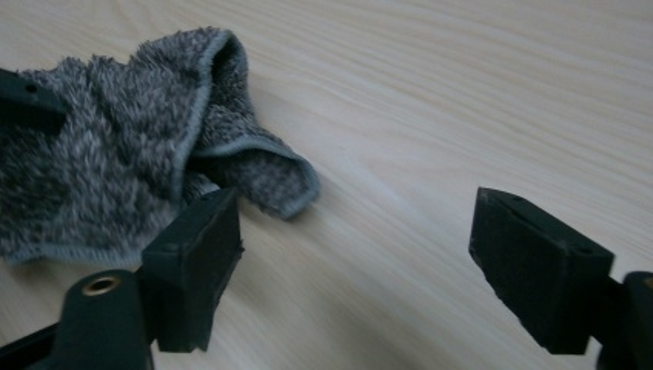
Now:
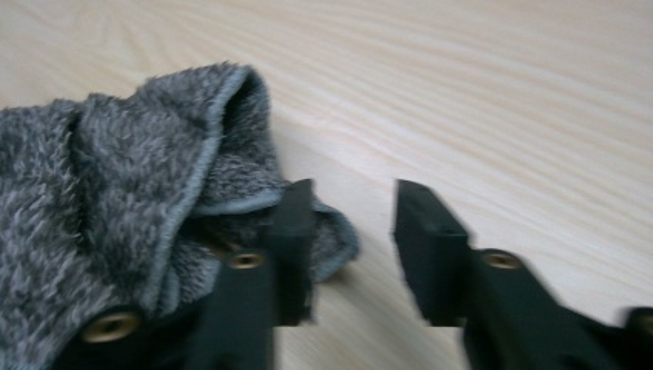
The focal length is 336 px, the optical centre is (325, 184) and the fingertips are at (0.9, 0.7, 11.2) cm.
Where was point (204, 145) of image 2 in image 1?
[197, 93]
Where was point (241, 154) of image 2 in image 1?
[224, 107]
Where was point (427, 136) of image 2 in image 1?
[382, 84]
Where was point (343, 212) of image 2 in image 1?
[308, 160]
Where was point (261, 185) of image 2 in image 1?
[241, 131]
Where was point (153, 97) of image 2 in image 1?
[147, 57]
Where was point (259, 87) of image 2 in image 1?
[238, 51]
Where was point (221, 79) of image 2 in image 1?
[207, 39]
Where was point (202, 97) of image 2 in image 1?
[192, 52]
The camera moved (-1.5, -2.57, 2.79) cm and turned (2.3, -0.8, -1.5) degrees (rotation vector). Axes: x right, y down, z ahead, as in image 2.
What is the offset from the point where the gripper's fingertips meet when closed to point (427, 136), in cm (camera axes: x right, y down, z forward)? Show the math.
Same point in image 1: (382, 84)
Lens distortion: small
With the camera's turn undone = (382, 84) rotated by (-2.3, 0.8, 1.5) degrees = (389, 100)
Disparity in x = 389 - 427 = -38 px
Pixels from centre = 389 - 325 = 64 px
Depth = (focal length * move right - pixels from centre * move ahead) / disparity = (336 * (-1.5) - 64 * 2.79) / (-38) = (-504 - 178.56) / (-38) = -682.56 / (-38) = 18.0 cm
Right of the camera = (x - centre x) * depth / focal length = (427 - 325) * 18.0 / 336 = 5.5 cm
Down from the camera = (y - centre y) * depth / focal length = (136 - 184) * 18.0 / 336 = -2.6 cm
From the fingertips = (right, down, depth) - fingertips = (5.5, -2.6, 18.0) - (0.9, 0.7, 11.2) = (4.6, -3.3, 6.8) cm
Would the fingertips close on that exact spot? no
